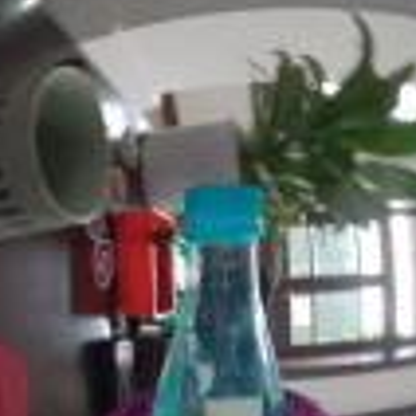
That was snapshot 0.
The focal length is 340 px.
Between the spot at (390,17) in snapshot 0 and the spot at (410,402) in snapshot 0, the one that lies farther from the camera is the spot at (410,402) in snapshot 0.
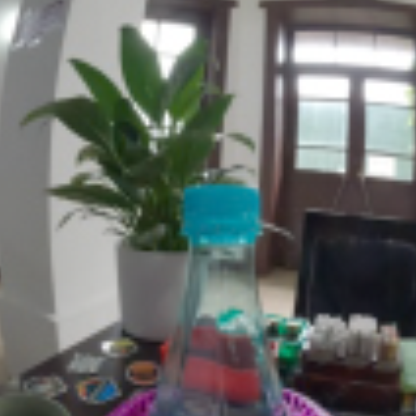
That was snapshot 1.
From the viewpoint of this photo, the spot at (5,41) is 99.8 inches away.
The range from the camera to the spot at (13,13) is 99.0 inches.
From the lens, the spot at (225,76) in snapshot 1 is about 130.4 inches away.
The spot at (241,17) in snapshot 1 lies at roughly 128.0 inches from the camera.
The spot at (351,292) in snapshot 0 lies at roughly 128.4 inches from the camera.
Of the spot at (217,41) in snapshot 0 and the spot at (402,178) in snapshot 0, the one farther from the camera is the spot at (217,41) in snapshot 0.
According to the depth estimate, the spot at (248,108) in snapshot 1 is 131.2 inches from the camera.
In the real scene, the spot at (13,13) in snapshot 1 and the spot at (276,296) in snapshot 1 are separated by 144.1 inches, point to point.
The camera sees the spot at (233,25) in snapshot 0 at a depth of 42.2 inches.
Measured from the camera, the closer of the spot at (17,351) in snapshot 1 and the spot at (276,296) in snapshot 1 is the spot at (17,351) in snapshot 1.
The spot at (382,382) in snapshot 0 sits 107.9 inches from the camera.
